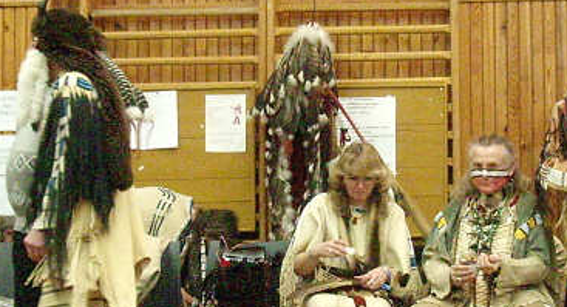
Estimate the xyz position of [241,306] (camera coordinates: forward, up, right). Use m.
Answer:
(5.80, -0.66, -0.18)

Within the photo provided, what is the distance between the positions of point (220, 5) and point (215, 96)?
50 cm

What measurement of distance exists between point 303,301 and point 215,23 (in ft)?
7.48

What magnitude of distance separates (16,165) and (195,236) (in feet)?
5.05

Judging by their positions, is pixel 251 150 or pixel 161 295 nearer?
pixel 161 295

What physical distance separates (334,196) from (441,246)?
458 mm

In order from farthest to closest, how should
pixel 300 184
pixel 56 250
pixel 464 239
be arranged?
1. pixel 300 184
2. pixel 464 239
3. pixel 56 250

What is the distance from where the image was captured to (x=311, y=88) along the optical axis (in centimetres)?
641

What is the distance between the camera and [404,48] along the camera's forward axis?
680 centimetres

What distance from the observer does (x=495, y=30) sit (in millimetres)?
6674

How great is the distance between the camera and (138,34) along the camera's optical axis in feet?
22.7

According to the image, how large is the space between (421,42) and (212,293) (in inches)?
72.2

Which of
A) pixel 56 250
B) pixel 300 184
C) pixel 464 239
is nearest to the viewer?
pixel 56 250

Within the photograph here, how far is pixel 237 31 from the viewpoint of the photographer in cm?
679

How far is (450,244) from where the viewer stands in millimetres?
5069

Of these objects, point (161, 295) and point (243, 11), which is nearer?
point (161, 295)

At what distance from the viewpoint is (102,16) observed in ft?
22.9

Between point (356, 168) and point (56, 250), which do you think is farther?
point (356, 168)

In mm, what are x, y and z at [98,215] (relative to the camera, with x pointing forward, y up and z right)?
(4081, -187, -559)

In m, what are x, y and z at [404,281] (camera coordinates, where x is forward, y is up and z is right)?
(5.19, -0.50, 0.47)

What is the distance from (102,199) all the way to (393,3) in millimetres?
3053

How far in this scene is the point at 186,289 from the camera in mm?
5815

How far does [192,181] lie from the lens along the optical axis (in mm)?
6759
